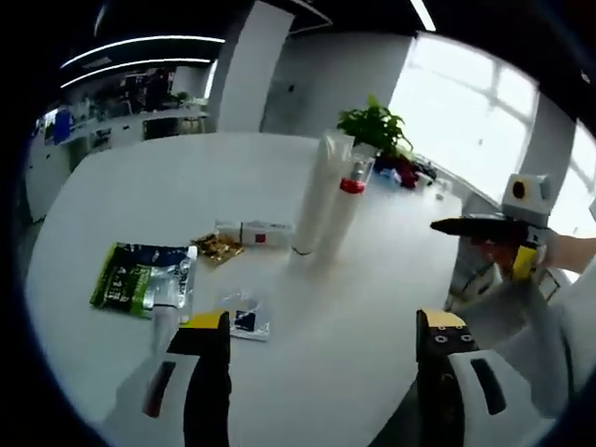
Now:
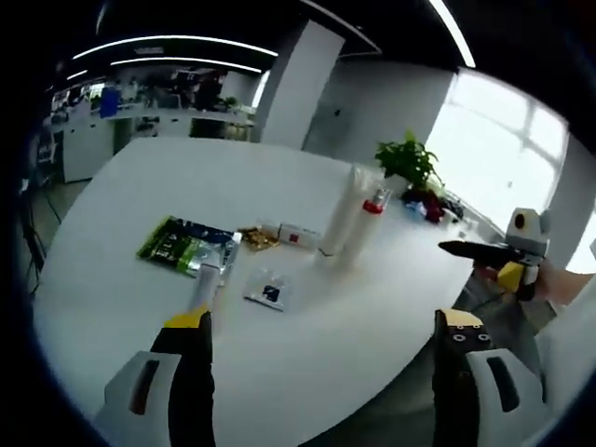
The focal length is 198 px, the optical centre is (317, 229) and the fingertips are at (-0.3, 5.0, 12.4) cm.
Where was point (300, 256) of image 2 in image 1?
[270, 260]
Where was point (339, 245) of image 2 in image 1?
[316, 238]
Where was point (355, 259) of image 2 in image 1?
[337, 250]
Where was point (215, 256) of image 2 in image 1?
[170, 285]
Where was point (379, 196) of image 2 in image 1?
[358, 170]
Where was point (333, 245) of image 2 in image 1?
[310, 240]
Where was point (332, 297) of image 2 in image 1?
[319, 304]
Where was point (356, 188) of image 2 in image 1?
[330, 163]
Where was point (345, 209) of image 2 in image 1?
[319, 193]
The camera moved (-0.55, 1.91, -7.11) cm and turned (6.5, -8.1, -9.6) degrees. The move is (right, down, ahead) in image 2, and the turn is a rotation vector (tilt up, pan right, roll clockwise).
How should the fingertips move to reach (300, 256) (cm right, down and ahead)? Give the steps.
Same point in image 1: (270, 260)
Lens distortion: small
Corrected for the turn = (270, 260) rotated by (-6.5, 8.1, 9.6) degrees = (292, 276)
Shift in y = 276 - 256 = 20 px
Pixels from centre = 276 - 229 = 47 px
Depth = (focal length * move down - pixels from centre * move ahead) / shift = (198 * 1.91 - 47 * (-7.11)) / 20 = (378.18 - (-334.17)) / 20 = 712.35 / 20 = 35.6 cm
Right of the camera = (x - centre x) * depth / focal length = (300 - 317) * 35.6 / 198 = -3.1 cm
Down from the camera = (y - centre y) * depth / focal length = (256 - 229) * 35.6 / 198 = 4.9 cm
From the fingertips = (right, down, depth) - fingertips = (-3.1, 4.9, 35.6) - (-0.3, 5.0, 12.4) = (-2.8, -0.1, 23.2) cm
Between the fingers? no
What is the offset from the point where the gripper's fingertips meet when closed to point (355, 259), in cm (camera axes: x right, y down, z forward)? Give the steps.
Same point in image 1: (337, 250)
Lens distortion: small
Corrected for the turn = (337, 250) rotated by (-6.5, 8.1, 9.6) degrees = (361, 279)
Shift in y = 279 - 259 = 20 px
Pixels from centre = 279 - 229 = 50 px
Depth = (focal length * move down - pixels from centre * move ahead) / shift = (198 * 1.91 - 50 * (-7.11)) / 20 = (378.18 - (-355.5)) / 20 = 733.68 / 20 = 36.7 cm
Right of the camera ~ 7.2 cm
Down from the camera ~ 5.7 cm
From the fingertips = (right, down, depth) - fingertips = (7.2, 5.7, 36.7) - (-0.3, 5.0, 12.4) = (7.5, 0.7, 24.3) cm
Between the fingers? no
